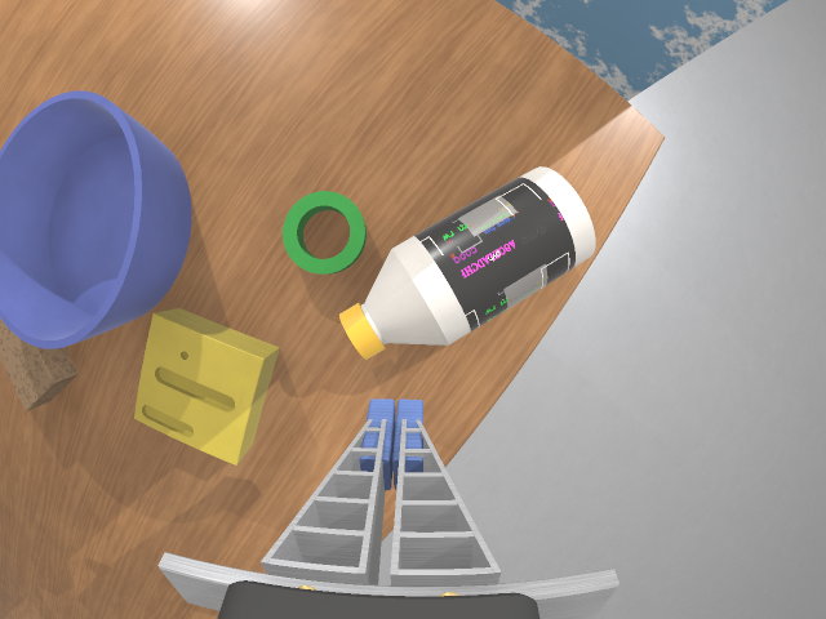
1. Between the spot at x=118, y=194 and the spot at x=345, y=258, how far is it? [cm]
about 18.1 cm
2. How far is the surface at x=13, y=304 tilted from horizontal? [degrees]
about 87 deg
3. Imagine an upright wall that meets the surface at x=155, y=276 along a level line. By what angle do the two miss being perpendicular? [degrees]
about 85 deg
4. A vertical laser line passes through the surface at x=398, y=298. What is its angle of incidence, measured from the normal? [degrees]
about 37 deg
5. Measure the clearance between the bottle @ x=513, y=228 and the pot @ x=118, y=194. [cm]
about 11.3 cm
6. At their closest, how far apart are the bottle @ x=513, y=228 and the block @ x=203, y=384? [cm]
about 5.0 cm
